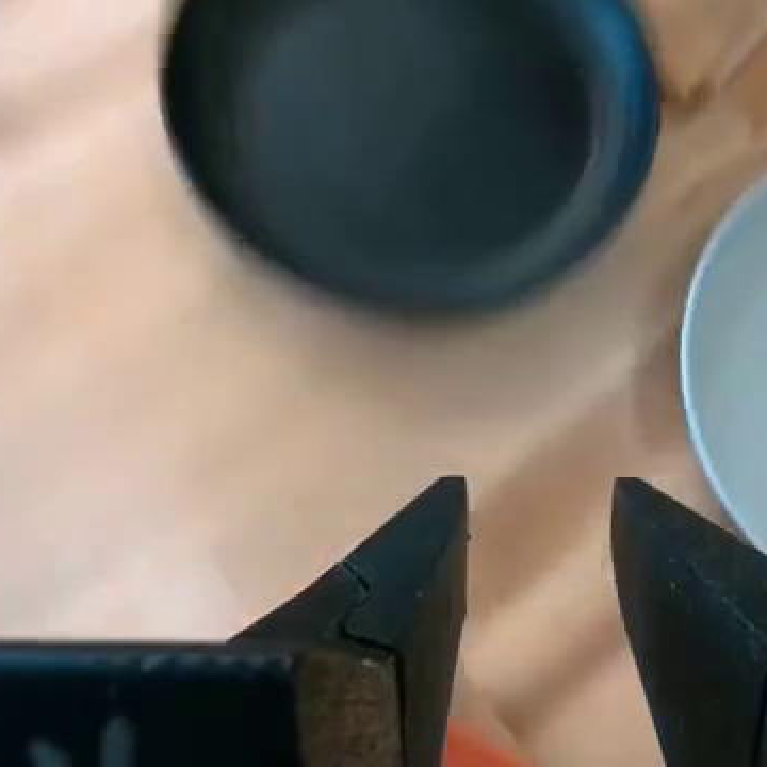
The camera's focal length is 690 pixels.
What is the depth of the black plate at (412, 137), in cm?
26.5
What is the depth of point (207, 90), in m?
0.27
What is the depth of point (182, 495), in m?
0.26
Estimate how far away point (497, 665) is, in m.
0.27
